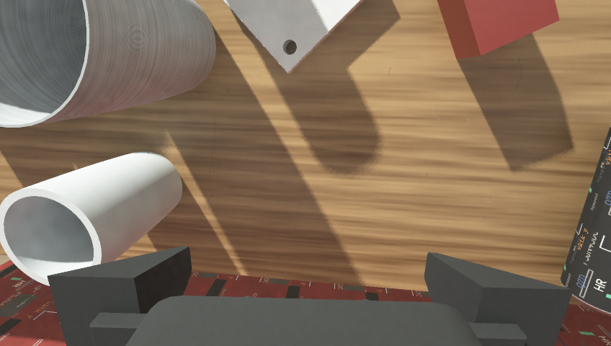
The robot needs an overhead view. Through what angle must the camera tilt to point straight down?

approximately 19 deg

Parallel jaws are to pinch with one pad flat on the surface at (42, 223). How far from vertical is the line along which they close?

approximately 90 deg

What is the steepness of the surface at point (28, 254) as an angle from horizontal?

approximately 90 deg

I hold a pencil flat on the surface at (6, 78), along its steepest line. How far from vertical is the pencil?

approximately 1 deg

